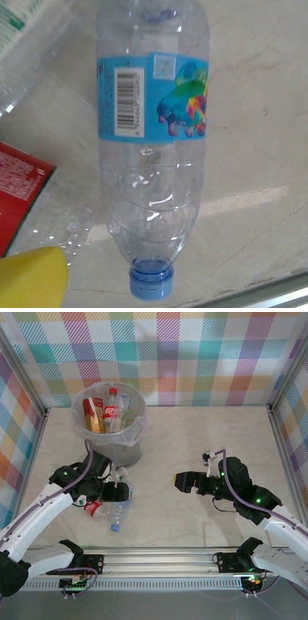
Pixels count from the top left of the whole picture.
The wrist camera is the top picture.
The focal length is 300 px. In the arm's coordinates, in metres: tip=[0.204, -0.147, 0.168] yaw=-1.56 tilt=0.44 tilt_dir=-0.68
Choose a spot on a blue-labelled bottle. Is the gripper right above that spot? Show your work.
Blue-labelled bottle: pixel (152, 157)
Spot straight below the gripper: (153, 193)
Offset right in the image ≈ -0.001 m
Offset up in the image ≈ 0.022 m
Image right, in the arm's axes = (cos(yaw), sin(yaw)) = (cos(-1.56), sin(-1.56)) = (0.011, -1.000)
Image up, in the arm's axes = (-sin(yaw), cos(yaw)) = (1.000, 0.011)
Move = offset right · image right + offset up · image up = -0.001 · (0.011, -1.000) + 0.022 · (1.000, 0.011) = (0.022, 0.001) m
Goal = tip + move = (0.204, -0.147) + (0.022, 0.001) = (0.226, -0.146) m
Length of the move = √(0.022² + 0.001²) = 0.022 m
Lined up (within 0.02 m)? 0.022 ≥ 0.02, so no
